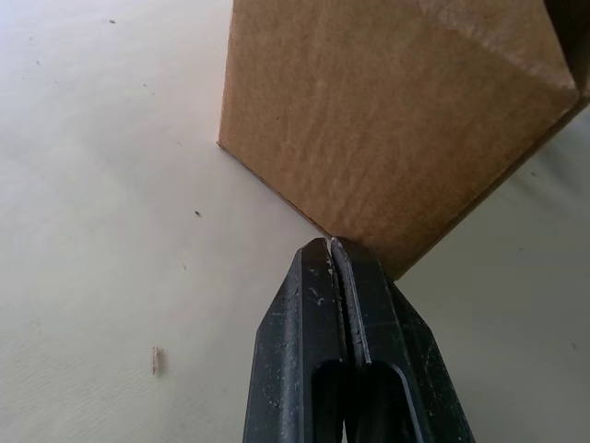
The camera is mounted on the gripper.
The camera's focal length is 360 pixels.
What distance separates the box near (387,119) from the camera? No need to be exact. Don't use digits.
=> Seventy-one millimetres
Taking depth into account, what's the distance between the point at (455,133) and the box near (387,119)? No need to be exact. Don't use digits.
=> Thirteen millimetres
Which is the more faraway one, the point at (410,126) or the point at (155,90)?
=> The point at (155,90)
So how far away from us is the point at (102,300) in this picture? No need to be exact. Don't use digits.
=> Eighty-nine millimetres
